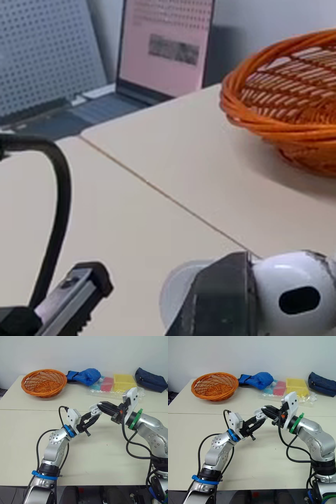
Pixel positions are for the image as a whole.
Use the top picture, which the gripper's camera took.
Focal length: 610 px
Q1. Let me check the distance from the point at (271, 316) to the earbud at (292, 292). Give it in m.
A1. 0.005 m

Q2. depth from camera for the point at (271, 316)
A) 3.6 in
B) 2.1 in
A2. A

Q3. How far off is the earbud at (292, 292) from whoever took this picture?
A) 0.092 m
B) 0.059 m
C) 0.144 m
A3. A

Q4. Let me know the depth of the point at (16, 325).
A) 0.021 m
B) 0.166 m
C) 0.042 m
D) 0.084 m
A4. B

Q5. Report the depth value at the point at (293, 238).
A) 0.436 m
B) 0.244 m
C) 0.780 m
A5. A

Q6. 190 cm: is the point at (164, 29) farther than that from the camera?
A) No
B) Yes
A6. A

